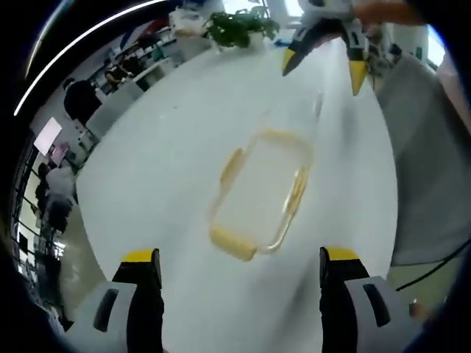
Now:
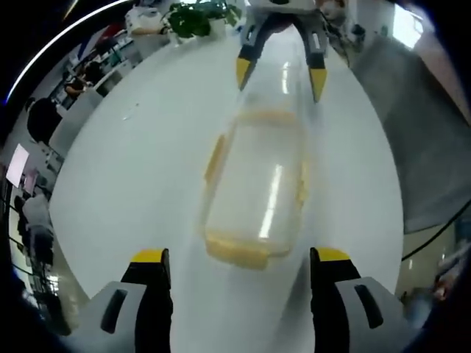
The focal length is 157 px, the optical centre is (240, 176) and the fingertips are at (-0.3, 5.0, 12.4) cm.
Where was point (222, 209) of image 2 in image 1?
[228, 208]
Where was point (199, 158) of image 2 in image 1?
[219, 164]
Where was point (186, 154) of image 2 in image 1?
[209, 159]
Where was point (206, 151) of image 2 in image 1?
[226, 159]
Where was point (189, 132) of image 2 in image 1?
[215, 140]
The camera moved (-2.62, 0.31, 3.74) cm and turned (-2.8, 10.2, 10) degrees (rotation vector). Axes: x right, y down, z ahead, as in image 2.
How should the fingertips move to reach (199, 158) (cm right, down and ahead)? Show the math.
In image 1: (219, 164)
Lens distortion: too large to triangulate
Estimated depth ≈ 21.4 cm
Right of the camera ≈ -5.8 cm
Down from the camera ≈ -2.5 cm
From the fingertips = (right, down, depth) - fingertips = (-5.8, -2.5, 21.4) - (-0.3, 5.0, 12.4) = (-5.5, -7.5, 9.0) cm
Is that point where the fingertips would close? no
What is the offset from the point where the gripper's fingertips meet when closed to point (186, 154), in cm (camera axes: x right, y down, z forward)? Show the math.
In image 1: (209, 159)
Lens distortion: too large to triangulate
Estimated depth ≈ 22.2 cm
Right of the camera ≈ -8.0 cm
Down from the camera ≈ -3.2 cm
From the fingertips = (right, down, depth) - fingertips = (-8.0, -3.2, 22.2) - (-0.3, 5.0, 12.4) = (-7.7, -8.2, 9.8) cm
Is that point where the fingertips would close? no
